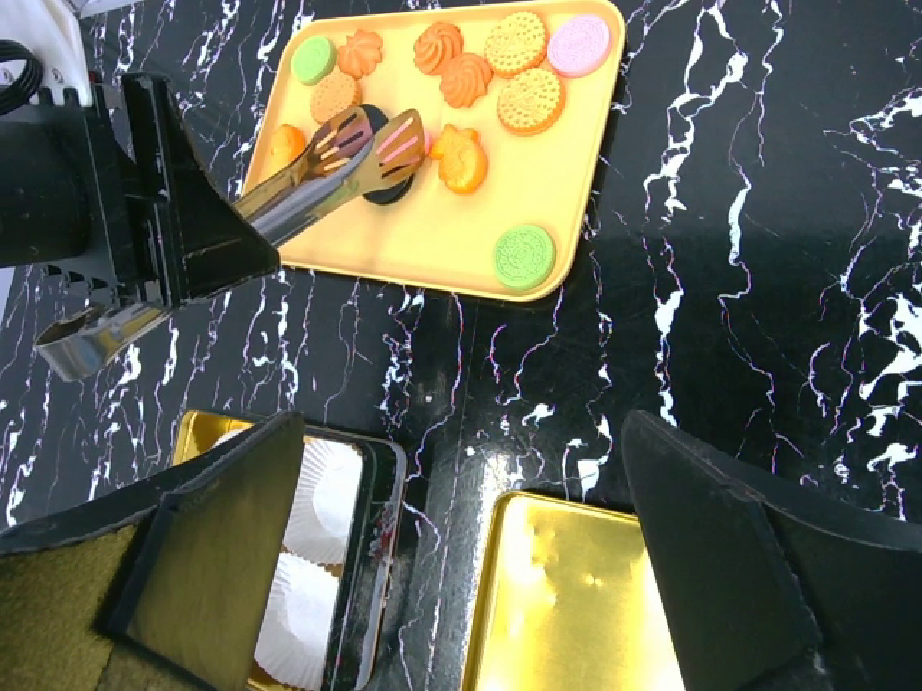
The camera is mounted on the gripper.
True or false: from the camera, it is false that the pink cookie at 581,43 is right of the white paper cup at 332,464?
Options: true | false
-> false
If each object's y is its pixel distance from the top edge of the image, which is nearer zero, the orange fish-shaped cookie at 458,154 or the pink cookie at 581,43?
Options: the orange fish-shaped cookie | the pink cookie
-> the pink cookie
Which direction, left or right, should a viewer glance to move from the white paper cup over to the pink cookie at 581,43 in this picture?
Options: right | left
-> right
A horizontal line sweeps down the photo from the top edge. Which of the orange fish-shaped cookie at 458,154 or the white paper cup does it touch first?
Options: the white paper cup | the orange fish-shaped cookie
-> the orange fish-shaped cookie
